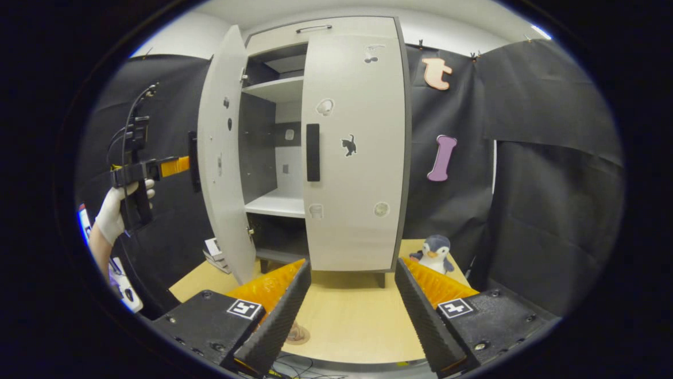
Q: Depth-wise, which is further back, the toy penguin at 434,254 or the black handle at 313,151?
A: the toy penguin
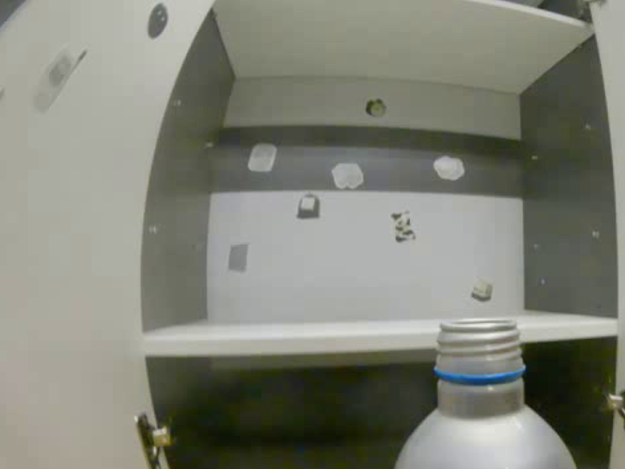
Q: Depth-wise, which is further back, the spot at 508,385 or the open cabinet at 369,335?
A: the open cabinet at 369,335
